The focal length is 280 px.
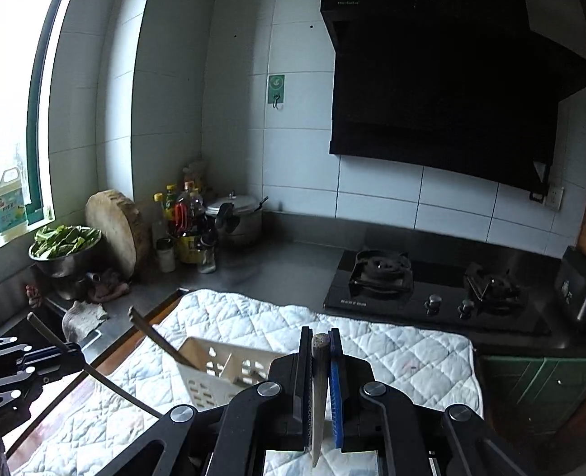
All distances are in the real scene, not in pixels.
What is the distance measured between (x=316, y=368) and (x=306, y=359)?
0.035 feet

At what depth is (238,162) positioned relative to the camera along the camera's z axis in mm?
1193

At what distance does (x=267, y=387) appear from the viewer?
0.076m

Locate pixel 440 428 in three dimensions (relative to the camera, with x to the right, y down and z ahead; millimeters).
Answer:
(41, 53, 57)

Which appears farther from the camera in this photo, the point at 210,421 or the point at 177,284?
the point at 177,284

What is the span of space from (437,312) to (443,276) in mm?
260

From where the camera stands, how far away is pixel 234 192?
115.0 centimetres

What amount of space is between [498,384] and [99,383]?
99.8cm

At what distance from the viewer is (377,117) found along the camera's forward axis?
888 millimetres

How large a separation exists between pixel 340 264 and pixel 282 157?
1.642 feet

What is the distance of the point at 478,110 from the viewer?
74.8 centimetres

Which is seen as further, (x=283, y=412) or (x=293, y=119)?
(x=293, y=119)

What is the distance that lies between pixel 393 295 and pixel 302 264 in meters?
0.338

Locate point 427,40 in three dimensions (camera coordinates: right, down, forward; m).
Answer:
(0.444, -0.714, 0.712)

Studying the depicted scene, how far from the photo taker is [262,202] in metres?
1.121

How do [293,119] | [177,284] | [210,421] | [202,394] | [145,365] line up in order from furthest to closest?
[293,119], [177,284], [145,365], [202,394], [210,421]

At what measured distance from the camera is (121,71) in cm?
74.6

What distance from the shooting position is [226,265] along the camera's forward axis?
96.0 centimetres

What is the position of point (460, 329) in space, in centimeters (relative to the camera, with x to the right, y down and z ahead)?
(45.1, 23.9, 62.4)

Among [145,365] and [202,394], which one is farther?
[145,365]

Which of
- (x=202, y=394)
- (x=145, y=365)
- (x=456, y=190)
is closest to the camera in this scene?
(x=202, y=394)

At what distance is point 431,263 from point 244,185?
86.3 cm

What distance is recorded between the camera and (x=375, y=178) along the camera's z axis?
103.8 centimetres
